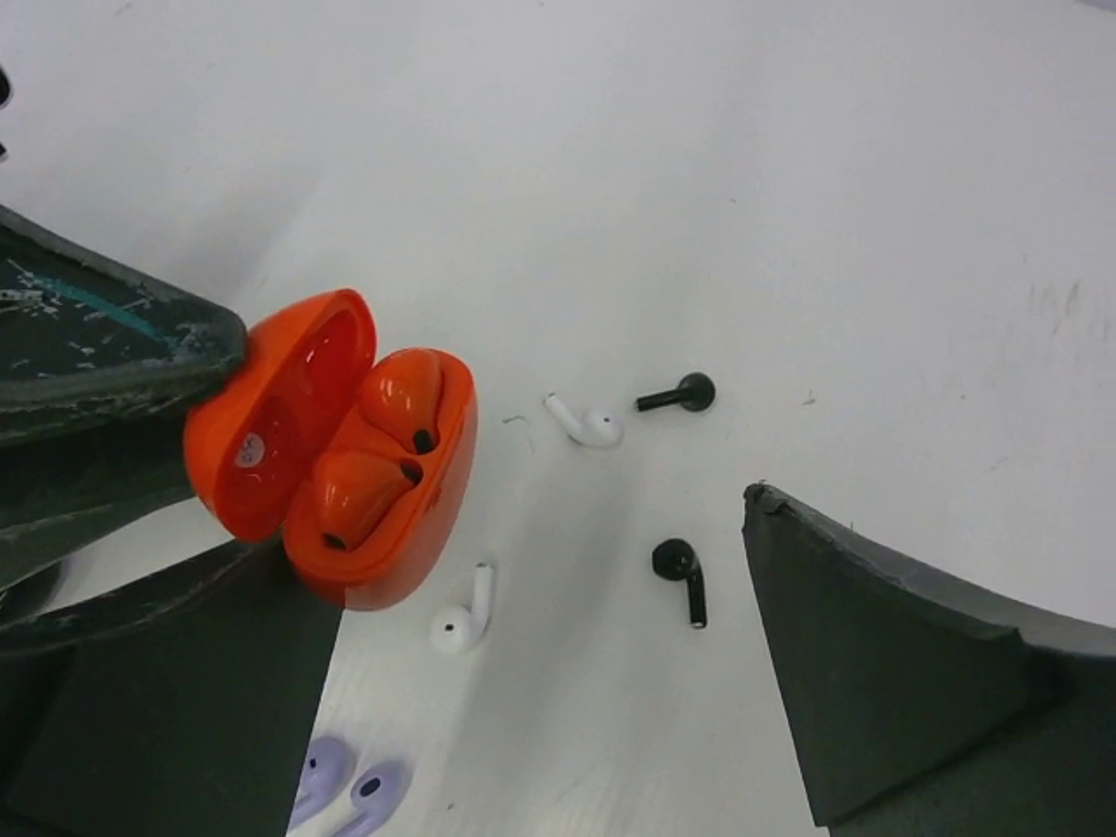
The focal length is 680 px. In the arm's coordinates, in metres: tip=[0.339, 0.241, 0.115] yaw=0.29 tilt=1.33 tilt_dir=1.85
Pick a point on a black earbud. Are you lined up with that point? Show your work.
Black earbud: at (672, 558)
Where the gripper would land if lowered straight down: (527, 591)
Gap right in the picture ≈ 0.052 m
Gap up in the picture ≈ 0.012 m
Picture right, in the arm's axes = (cos(yaw), sin(yaw)) = (cos(0.29), sin(0.29)) = (0.958, 0.286)
Picture up, in the arm's axes = (-sin(yaw), cos(yaw)) = (-0.286, 0.958)
Move = gap right × picture right + gap up × picture up = 0.052 × (0.958, 0.286) + 0.012 × (-0.286, 0.958) = (0.046, 0.026) m
Goal = tip + move = (0.339, 0.241) + (0.046, 0.026) = (0.385, 0.267) m
Distance to move = √(0.046² + 0.026²) = 0.053 m
Lined up (within 0.02 m)? 0.053 ≥ 0.02, so no
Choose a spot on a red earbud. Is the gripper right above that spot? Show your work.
Red earbud: at (401, 391)
Where the gripper would land if lowered straight down: (527, 591)
Gap right in the picture ≈ -0.027 m
Gap up in the picture ≈ 0.004 m
Picture right, in the arm's axes = (cos(yaw), sin(yaw)) = (cos(0.29), sin(0.29)) = (0.958, 0.286)
Picture up, in the arm's axes = (-sin(yaw), cos(yaw)) = (-0.286, 0.958)
Move = gap right × picture right + gap up × picture up = -0.027 × (0.958, 0.286) + 0.004 × (-0.286, 0.958) = (-0.027, -0.004) m
Goal = tip + move = (0.339, 0.241) + (-0.027, -0.004) = (0.312, 0.237) m
Distance to move = √((-0.027)² + (-0.004)²) = 0.027 m
Lined up (within 0.02 m)? 0.027 ≥ 0.02, so no
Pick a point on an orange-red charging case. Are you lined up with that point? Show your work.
Orange-red charging case: at (257, 440)
Where the gripper would land if lowered straight down: (527, 591)
Gap right in the picture ≈ -0.048 m
Gap up in the picture ≈ -0.007 m (as if seen from straight overhead; perspective puts the point's pixel above the landing spot)
Picture right, in the arm's axes = (cos(yaw), sin(yaw)) = (cos(0.29), sin(0.29)) = (0.958, 0.286)
Picture up, in the arm's axes = (-sin(yaw), cos(yaw)) = (-0.286, 0.958)
Move = gap right × picture right + gap up × picture up = -0.048 × (0.958, 0.286) + (-0.007) × (-0.286, 0.958) = (-0.044, -0.020) m
Goal = tip + move = (0.339, 0.241) + (-0.044, -0.020) = (0.295, 0.221) m
Distance to move = √((-0.044)² + (-0.020)²) = 0.048 m
Lined up (within 0.02 m)? 0.048 ≥ 0.02, so no
